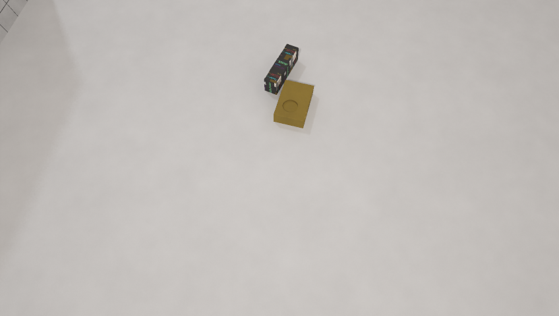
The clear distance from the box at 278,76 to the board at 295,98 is 0.5 centimetres.
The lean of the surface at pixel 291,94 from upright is 90 degrees.
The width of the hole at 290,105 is 2.3 centimetres.
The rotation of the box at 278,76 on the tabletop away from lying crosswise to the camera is 64 degrees.
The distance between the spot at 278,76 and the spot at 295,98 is 4.4 centimetres.
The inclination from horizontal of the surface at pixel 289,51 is 0 degrees.
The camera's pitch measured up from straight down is 26 degrees.
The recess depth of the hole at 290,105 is 0.4 centimetres.
